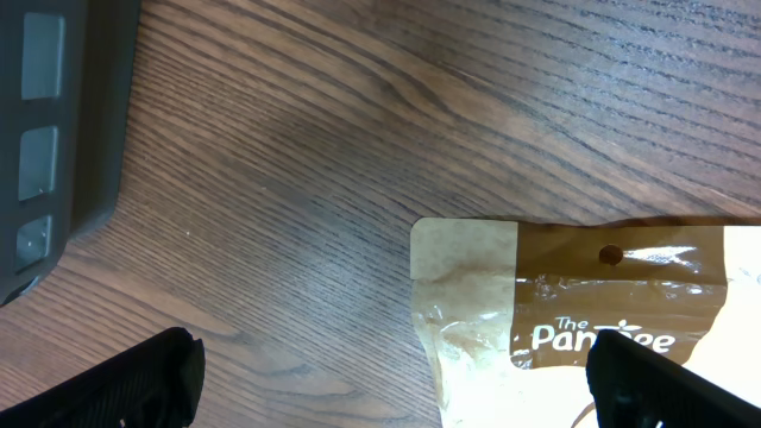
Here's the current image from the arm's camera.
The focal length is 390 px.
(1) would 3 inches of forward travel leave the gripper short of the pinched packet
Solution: No
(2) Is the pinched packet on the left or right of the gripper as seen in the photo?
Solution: Right
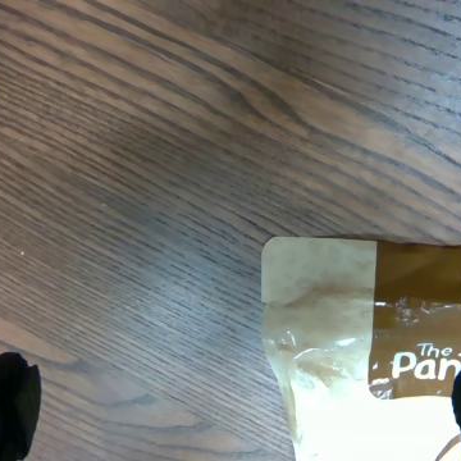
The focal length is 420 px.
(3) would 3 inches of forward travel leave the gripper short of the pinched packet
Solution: No
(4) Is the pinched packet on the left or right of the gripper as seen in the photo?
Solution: Right
